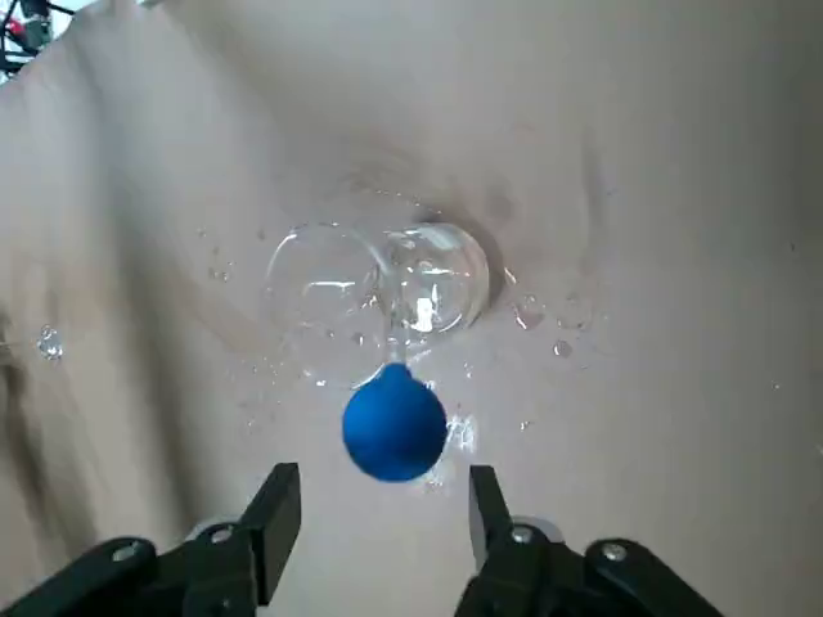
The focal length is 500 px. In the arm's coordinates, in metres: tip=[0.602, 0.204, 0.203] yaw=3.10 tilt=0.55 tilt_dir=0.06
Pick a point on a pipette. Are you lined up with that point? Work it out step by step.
Pipette: at (394, 426)
Going straight down, the gripper lands at: (387, 483)
Error right in the picture ≈ 0.002 m
Error up in the picture ≈ 0.019 m
Picture right, in the arm's axes = (cos(yaw), sin(yaw)) = (cos(3.10), sin(3.10)) = (-0.999, 0.042)
Picture up, in the arm's axes = (-sin(yaw), cos(yaw)) = (-0.042, -0.999)
Move = error right · picture right + error up · picture up = 0.002 · (-0.999, 0.042) + 0.019 · (-0.042, -0.999) = (-0.003, -0.019) m
New position = tip + move = (0.602, 0.204) + (-0.003, -0.019) = (0.599, 0.185) m
Length of the move = √((-0.003)² + (-0.019)²) = 0.019 m
Lined up (within 0.02 m)? 0.019 < 0.02, so yes
